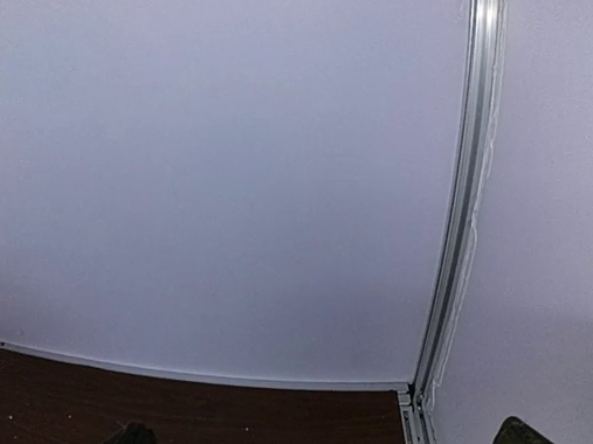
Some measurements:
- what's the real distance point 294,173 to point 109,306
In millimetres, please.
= 435
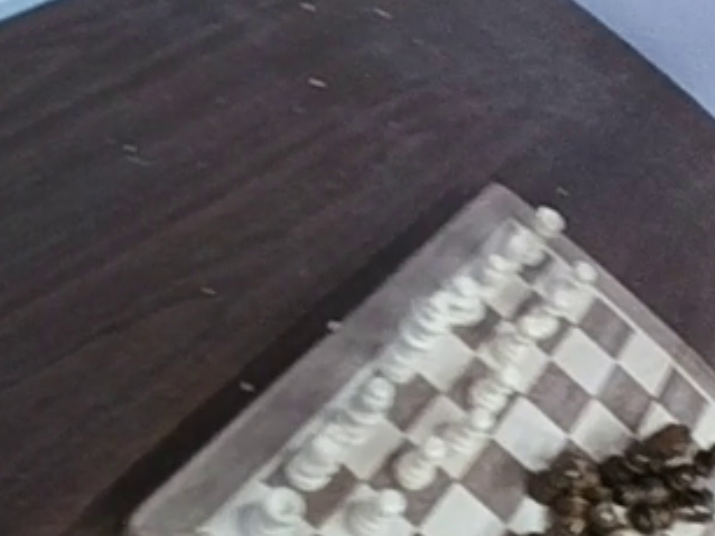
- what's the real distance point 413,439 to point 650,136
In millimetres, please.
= 379
